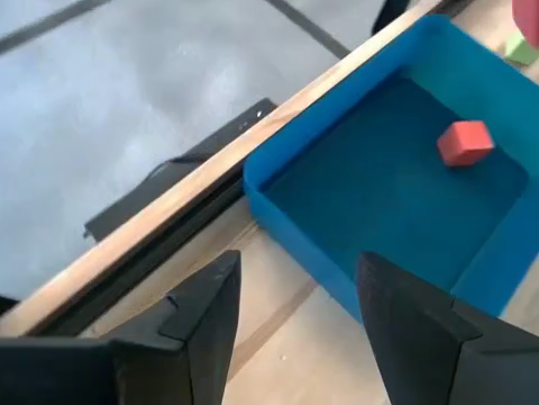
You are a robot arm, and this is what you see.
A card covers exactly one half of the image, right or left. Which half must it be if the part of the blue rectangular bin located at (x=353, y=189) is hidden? right
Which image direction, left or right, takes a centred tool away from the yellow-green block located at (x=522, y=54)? left
